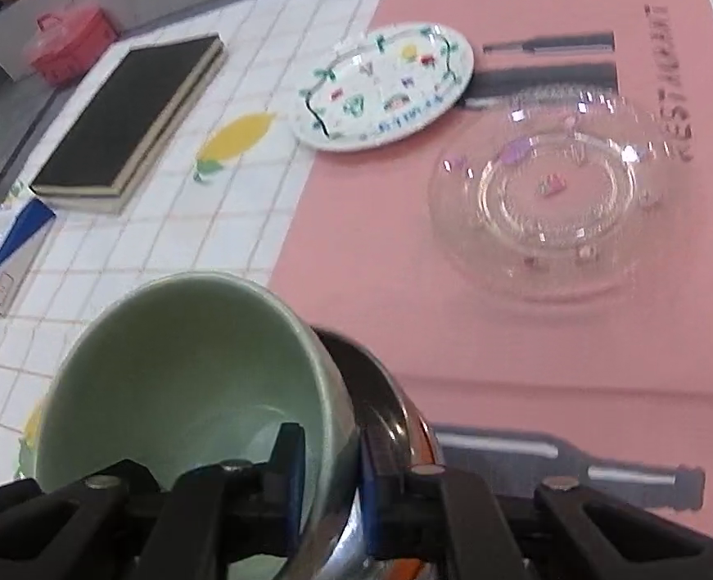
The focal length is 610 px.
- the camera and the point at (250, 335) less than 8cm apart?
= no
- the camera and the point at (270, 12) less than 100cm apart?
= yes
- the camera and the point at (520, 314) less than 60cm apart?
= yes
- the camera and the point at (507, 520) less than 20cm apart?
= yes
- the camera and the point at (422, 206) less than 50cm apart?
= yes
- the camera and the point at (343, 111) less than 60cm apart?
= yes
